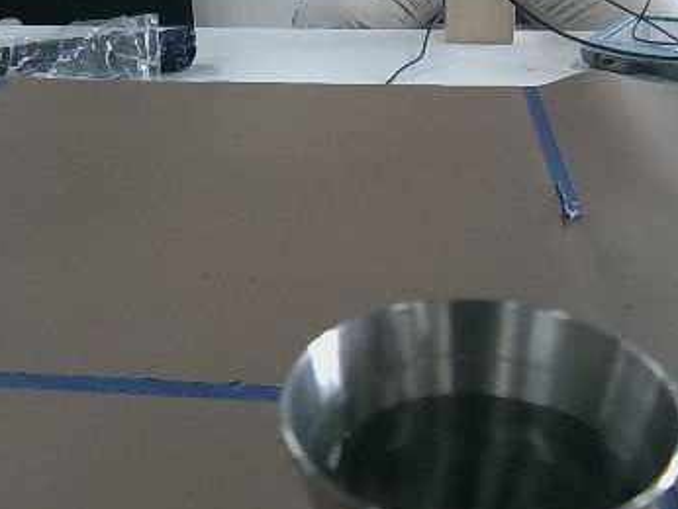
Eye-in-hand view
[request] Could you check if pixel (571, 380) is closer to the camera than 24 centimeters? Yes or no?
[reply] Yes
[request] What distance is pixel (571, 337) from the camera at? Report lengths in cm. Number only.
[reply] 13.1
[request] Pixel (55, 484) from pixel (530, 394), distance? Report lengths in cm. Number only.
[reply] 18.8
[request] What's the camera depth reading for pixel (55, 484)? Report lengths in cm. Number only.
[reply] 27.8
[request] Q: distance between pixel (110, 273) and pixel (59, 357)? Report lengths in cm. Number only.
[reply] 6.9
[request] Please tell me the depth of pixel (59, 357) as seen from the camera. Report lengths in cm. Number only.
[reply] 34.2
